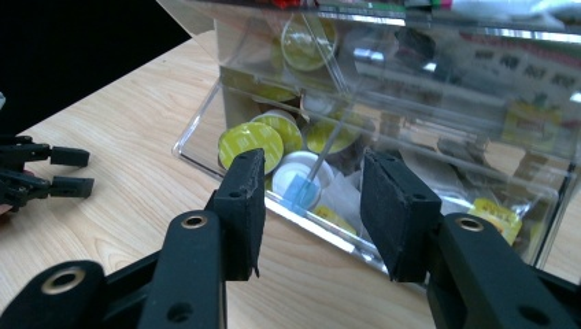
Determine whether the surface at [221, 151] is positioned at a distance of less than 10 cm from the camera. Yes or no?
No.
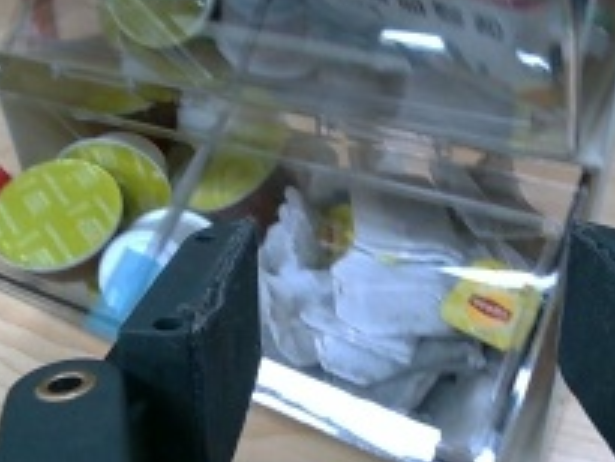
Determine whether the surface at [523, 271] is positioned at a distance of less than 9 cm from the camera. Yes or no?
No.
